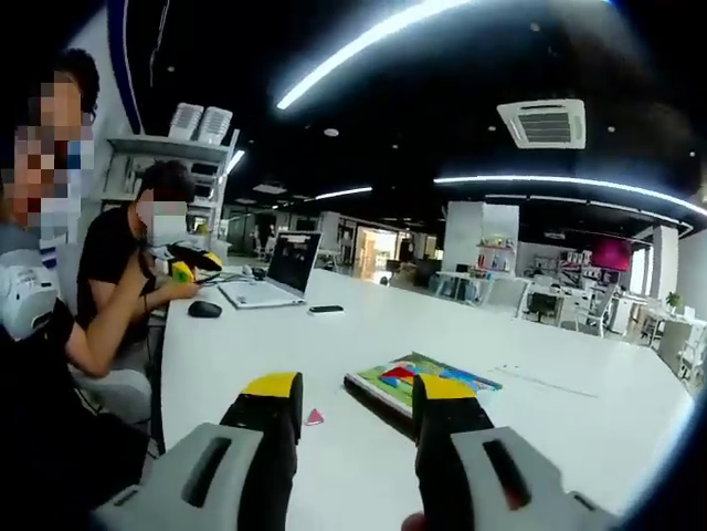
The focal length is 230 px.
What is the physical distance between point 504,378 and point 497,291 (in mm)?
1788

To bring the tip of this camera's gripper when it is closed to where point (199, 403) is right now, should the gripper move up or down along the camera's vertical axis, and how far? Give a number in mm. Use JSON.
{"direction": "down", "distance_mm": 126}

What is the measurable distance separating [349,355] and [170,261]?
0.380m

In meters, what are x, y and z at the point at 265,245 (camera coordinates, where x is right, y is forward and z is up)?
(-2.219, 5.409, 0.536)

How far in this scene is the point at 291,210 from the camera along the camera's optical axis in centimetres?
540.8

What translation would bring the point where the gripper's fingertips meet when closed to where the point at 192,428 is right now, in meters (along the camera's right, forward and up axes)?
(-0.201, 0.043, -0.132)

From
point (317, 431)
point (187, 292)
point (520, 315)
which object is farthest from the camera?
point (520, 315)

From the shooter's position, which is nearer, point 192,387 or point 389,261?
point 192,387

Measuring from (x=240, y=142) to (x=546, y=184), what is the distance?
18.510ft

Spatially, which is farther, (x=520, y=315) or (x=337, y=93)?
(x=337, y=93)

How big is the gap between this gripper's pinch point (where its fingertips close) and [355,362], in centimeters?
33.0

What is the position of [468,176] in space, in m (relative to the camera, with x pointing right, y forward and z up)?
(1.978, 3.554, 1.590)

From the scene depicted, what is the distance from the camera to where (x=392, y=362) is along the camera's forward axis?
40.3 centimetres

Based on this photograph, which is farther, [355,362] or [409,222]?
[409,222]

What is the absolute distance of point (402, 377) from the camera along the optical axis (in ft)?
1.133

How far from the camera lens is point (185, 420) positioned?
0.177 metres

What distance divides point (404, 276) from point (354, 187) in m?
2.352

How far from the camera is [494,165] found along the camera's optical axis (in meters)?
2.899

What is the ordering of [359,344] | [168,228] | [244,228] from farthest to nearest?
[244,228] > [359,344] > [168,228]

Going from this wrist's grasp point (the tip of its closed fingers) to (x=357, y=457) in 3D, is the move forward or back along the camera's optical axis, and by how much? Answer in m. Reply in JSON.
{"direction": "forward", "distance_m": 0.065}

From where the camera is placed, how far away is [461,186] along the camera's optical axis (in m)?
4.459

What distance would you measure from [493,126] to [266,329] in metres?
2.936

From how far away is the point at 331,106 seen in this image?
7.844ft

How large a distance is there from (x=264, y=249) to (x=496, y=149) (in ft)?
17.060

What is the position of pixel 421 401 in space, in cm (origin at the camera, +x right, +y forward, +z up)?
(2.8, 8.7, -5.8)

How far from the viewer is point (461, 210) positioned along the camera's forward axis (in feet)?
16.407

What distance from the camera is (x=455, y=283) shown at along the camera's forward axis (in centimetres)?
463.4
